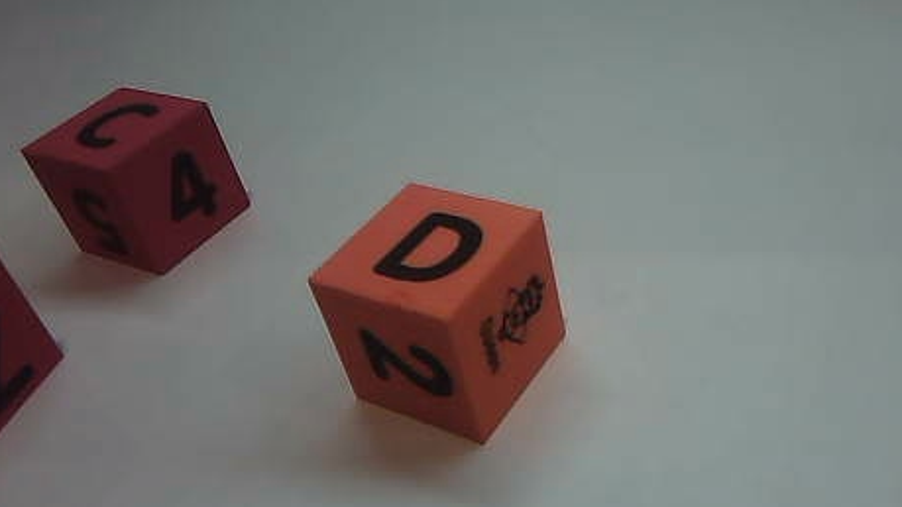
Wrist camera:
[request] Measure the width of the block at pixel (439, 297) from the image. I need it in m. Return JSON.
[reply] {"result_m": 0.070}
